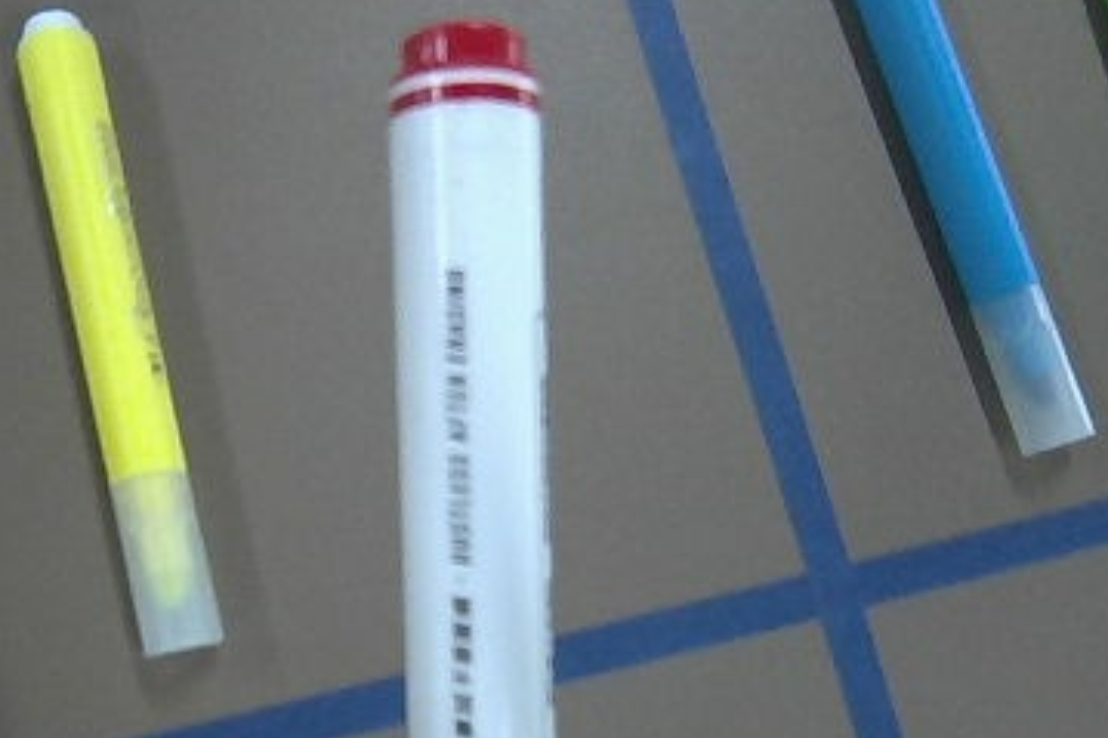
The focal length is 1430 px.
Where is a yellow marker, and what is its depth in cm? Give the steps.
Location: (57, 50)
Endpoints: (49, 14), (185, 651)
Size in the image = √((185 - 49)² + (651 - 14)²) = 651 px
True size ≈ 12.9 cm
Distance from the camera = focal length · true size / size in the image = 1430 · 12.9 / 651 = 28.3 cm
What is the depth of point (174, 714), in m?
0.283
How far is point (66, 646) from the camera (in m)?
0.282
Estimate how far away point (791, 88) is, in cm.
31.8
